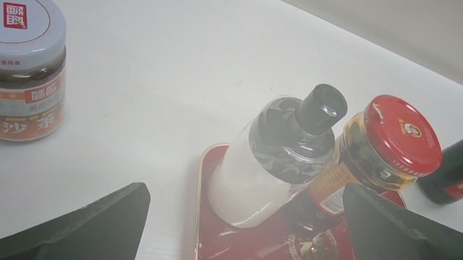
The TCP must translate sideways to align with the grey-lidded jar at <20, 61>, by 12.8 cm to the left.
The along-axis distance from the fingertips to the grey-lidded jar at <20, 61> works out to 7.9 cm.
